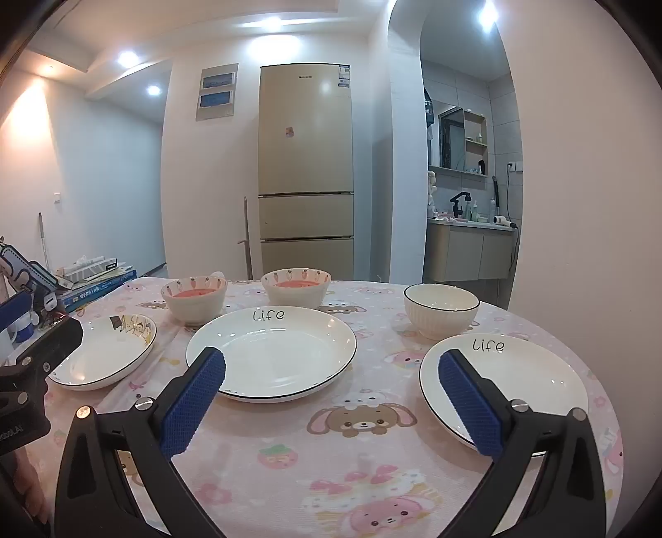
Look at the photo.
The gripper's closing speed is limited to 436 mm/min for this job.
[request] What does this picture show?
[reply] A gripper with blue pads reaches over a table set with white plates and bowls, with a tall refrigerator and a washbasin area in the background.
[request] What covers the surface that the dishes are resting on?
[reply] The dishes rest on a pale pink tablecloth printed with cartoon animals.
[request] the surface at (115, 310) or the surface at (277, 100) nearer to camera
[reply] The surface at (115, 310)
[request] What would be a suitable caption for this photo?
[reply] Gripper jaws hover over plates and bowls on a cartoon-print tablecloth at home.
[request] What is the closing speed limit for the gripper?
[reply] The gripper's closing speed is limited to 436 mm/min.
[request] Can you tell how far the round table near (413, 476) is from the camera, in cm?
[reply] About 14.1 cm
[request] How much further from the lens than the surface at (245, 362) is the beige refrigerator near (305, 165), in cm?
[reply] About 97.2 cm
